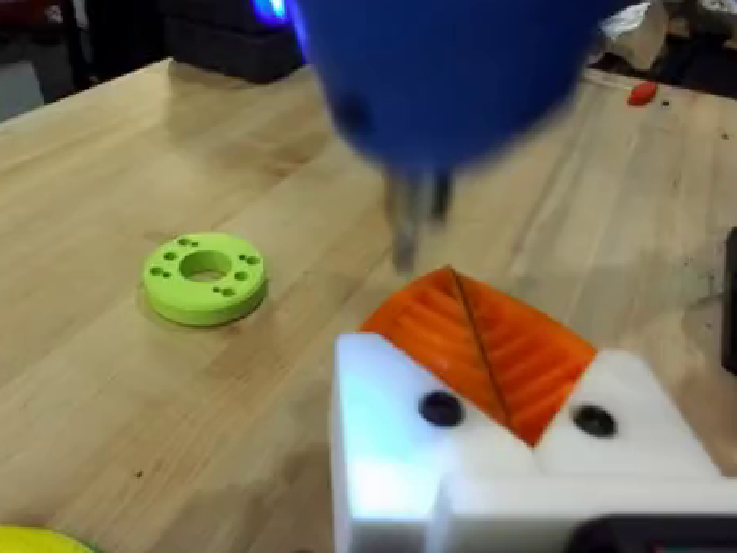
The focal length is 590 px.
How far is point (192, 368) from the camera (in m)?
0.379
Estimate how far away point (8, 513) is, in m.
0.297
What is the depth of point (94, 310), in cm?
41.6
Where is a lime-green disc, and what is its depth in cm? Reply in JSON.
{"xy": [205, 281], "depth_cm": 44.4}
